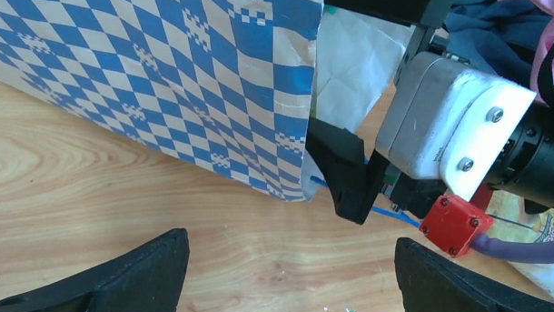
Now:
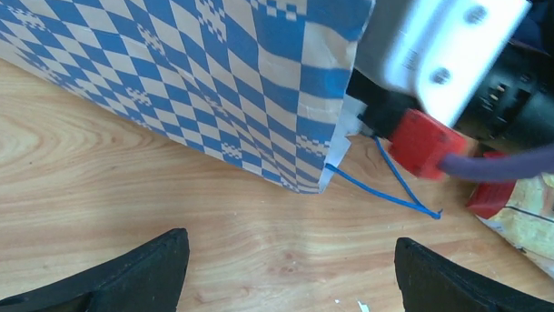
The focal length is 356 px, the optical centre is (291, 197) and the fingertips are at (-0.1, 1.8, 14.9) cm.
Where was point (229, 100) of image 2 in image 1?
[215, 107]
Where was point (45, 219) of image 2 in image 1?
[45, 234]
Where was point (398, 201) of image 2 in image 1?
[381, 211]
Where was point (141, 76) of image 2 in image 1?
[136, 92]
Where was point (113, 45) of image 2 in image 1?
[111, 64]
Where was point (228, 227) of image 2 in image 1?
[219, 239]
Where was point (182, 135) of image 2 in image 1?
[174, 147]
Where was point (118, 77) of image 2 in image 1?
[115, 94]
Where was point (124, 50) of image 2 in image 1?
[121, 68]
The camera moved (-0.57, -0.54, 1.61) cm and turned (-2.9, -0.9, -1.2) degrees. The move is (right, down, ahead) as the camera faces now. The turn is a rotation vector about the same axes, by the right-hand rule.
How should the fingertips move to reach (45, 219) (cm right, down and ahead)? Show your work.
Match in image 1: (45, 234)
Lens distortion: small
Corrected for the turn = (45, 234) rotated by (2.9, 0.9, 1.2) degrees = (54, 211)
Parallax in x = 54 - 45 = 9 px, too small to triangulate
Estimated depth ≈ 22.8 cm
Right of the camera ≈ -16.0 cm
Down from the camera ≈ 1.5 cm
From the fingertips = (right, down, depth) - fingertips = (-16.0, 1.5, 22.8) - (-0.1, 1.8, 14.9) = (-15.9, -0.3, 7.9) cm
Between the fingers? no
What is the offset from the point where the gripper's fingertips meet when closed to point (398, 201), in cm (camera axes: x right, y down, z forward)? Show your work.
Match in image 1: (381, 211)
Lens distortion: small
Corrected for the turn = (381, 211) rotated by (2.9, 0.9, 1.2) degrees = (387, 195)
Parallax in x = 387 - 398 = -11 px
Pixels from centre = 387 - 291 = 96 px
Depth = (focal length * move right - pixels from centre * move ahead) / parallax = (356 * (-0.57) - 96 * 1.61) / (-11) = (-202.92 - 154.56) / (-11) = -357.48 / (-11) = 32.5 cm
Right of the camera = (x - centre x) * depth / focal length = (398 - 291) * 32.5 / 356 = 9.8 cm
Down from the camera = (y - centre y) * depth / focal length = (201 - 197) * 32.5 / 356 = 0.4 cm
From the fingertips = (right, down, depth) - fingertips = (9.8, 0.4, 32.5) - (-0.1, 1.8, 14.9) = (9.9, -1.4, 17.6) cm
Between the fingers? no
